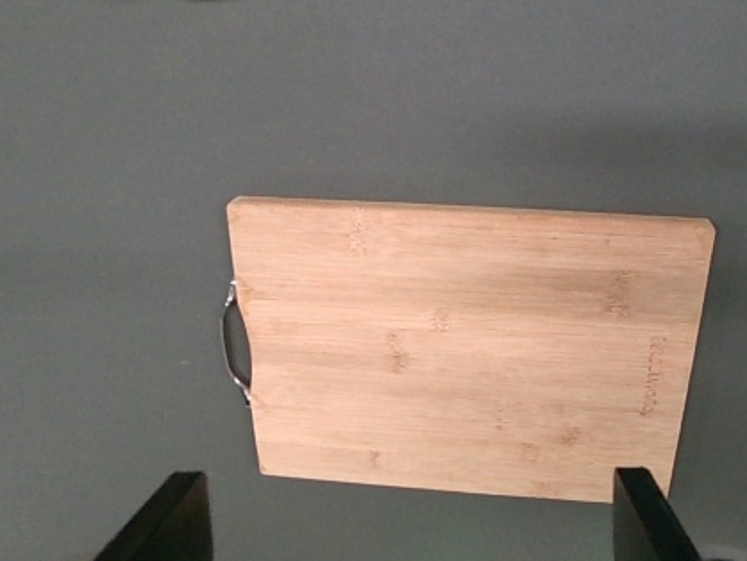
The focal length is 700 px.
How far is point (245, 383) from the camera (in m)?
0.545
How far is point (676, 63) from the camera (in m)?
0.425
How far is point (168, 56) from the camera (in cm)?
45.2
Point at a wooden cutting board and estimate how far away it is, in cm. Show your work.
Location: (442, 347)
Edges: (249, 338), (690, 362)
Size in pixels = √((690 − 249)² + (362 − 338)²) = 442 px
Physical size ≈ 32.1 cm
Depth = focal length × physical size ÷ size in pixels = 700 × 32.1 ÷ 442 = 50.8 cm
